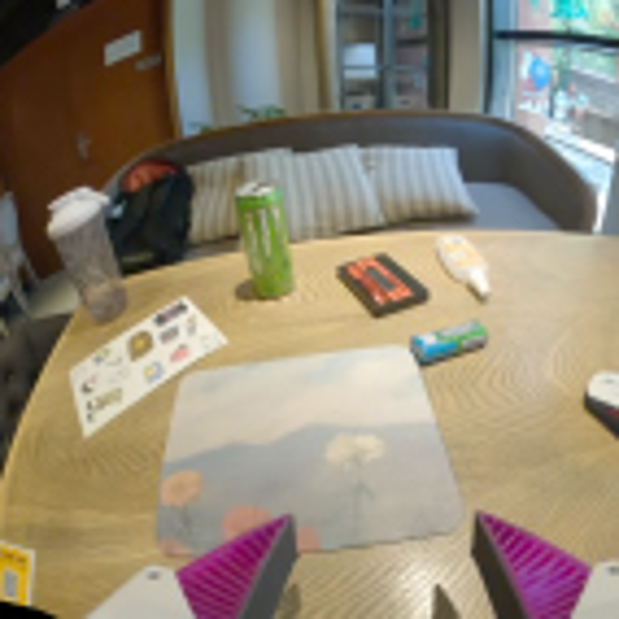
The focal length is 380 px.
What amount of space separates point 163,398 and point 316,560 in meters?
0.249

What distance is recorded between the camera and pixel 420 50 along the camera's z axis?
2.190m

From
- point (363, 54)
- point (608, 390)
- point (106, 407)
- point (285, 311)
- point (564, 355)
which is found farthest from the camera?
point (363, 54)

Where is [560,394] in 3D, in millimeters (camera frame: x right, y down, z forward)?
(253, 79, 321)

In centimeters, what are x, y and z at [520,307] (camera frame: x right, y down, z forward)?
(27.0, -1.1, 44.1)

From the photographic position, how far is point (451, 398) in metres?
0.342

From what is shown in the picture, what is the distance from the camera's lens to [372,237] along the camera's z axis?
63.6cm

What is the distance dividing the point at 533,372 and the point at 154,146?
3.171 metres

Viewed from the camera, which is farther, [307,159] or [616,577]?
[307,159]

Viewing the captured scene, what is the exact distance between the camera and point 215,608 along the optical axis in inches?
3.06

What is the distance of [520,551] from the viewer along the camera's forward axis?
0.309 ft

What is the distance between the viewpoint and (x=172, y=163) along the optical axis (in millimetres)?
1488

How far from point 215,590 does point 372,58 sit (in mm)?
2714

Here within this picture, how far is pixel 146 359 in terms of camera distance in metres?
0.463

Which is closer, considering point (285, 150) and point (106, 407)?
point (106, 407)

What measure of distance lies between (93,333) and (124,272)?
2.373ft

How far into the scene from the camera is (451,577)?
0.676 ft

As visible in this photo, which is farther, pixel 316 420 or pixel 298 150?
pixel 298 150

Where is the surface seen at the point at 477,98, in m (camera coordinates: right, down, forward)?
(0.956, -1.387, 1.957)

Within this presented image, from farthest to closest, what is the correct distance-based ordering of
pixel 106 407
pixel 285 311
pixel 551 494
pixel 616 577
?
pixel 285 311 > pixel 106 407 > pixel 551 494 > pixel 616 577

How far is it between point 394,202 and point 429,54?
6.311 ft

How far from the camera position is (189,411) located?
0.378 metres

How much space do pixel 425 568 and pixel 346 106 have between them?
8.613 feet
